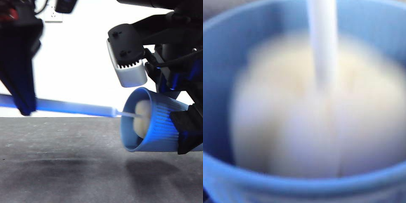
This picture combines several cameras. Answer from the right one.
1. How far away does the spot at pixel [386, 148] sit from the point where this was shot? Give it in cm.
about 10.2cm
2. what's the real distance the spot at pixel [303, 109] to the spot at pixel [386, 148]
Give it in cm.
about 3.1cm
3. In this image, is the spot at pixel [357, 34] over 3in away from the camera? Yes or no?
yes
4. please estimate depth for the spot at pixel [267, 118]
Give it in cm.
about 10.9cm
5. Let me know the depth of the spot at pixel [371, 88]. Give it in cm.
about 11.3cm
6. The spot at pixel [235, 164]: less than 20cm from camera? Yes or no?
yes
